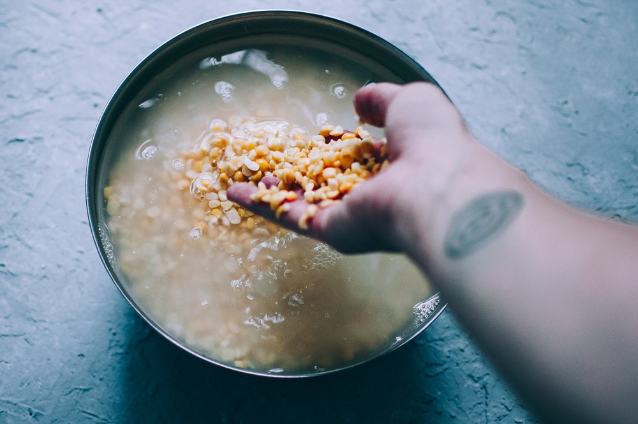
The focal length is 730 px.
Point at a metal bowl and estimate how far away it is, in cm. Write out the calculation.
Pixel: (234, 48)
Edges: (142, 314), (305, 13)
Size in pixels = sqrt((305 - 142)**2 + (314 - 13)**2) = 342 px
Real size ~ 25.0 cm
Depth = focal length * real size / size in pixels = 730 * 25.0 / 342 = 53.4 cm
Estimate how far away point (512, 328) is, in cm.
39.2
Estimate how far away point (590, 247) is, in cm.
39.7
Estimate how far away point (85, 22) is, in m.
0.601
